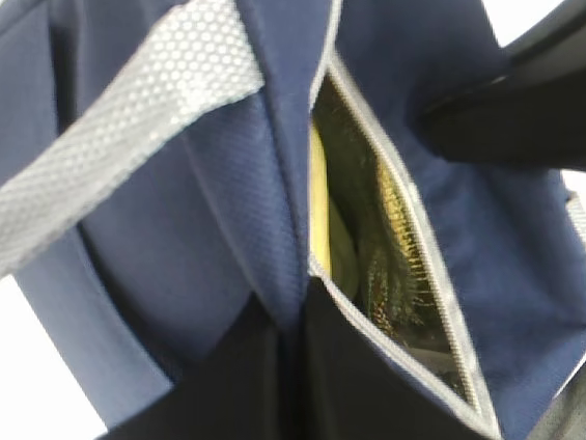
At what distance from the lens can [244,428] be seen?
2.41 inches

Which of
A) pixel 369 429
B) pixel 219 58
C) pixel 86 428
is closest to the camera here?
pixel 369 429

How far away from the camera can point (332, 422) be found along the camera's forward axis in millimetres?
66

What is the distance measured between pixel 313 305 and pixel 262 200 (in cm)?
2.3

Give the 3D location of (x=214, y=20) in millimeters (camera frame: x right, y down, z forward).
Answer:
(-14, -35, 88)

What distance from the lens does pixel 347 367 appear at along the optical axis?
81 millimetres

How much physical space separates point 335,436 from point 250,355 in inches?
0.91

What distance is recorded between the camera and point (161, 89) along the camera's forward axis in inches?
3.53

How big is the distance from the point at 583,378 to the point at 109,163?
1.77m

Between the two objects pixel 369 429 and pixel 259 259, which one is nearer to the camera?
pixel 369 429

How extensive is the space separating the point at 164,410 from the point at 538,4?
521mm

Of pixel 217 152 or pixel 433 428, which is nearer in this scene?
pixel 433 428

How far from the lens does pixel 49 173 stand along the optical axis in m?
0.09

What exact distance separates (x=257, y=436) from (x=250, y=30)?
0.218ft

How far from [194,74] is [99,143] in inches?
0.84

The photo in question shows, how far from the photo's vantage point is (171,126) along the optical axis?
0.304ft

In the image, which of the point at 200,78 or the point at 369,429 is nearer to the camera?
the point at 369,429

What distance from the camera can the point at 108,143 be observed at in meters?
0.09

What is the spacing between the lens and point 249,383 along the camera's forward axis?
0.244 feet

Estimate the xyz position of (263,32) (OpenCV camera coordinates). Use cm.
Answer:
(-0.5, -3.4, 9.1)

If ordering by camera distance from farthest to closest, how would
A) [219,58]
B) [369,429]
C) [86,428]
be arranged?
1. [86,428]
2. [219,58]
3. [369,429]

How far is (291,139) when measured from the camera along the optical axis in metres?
0.10

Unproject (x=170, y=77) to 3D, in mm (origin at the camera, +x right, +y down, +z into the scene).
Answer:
(-22, -25, 89)
